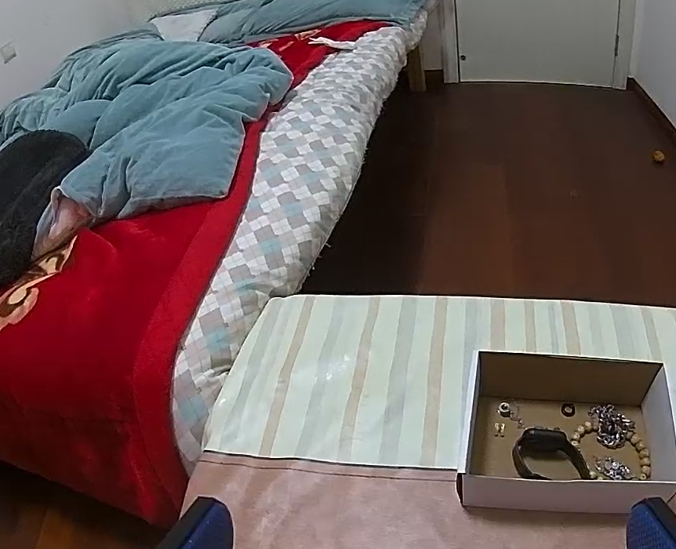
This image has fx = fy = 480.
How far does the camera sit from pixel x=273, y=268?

Approx. 25.9 in

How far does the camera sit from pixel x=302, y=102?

Approx. 40.0 in

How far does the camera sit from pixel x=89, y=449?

Approx. 22.9 in

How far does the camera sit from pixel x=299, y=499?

Approx. 15.9 in

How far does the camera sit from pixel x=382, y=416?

Approx. 17.8 in

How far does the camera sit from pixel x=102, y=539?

Approx. 33.5 in

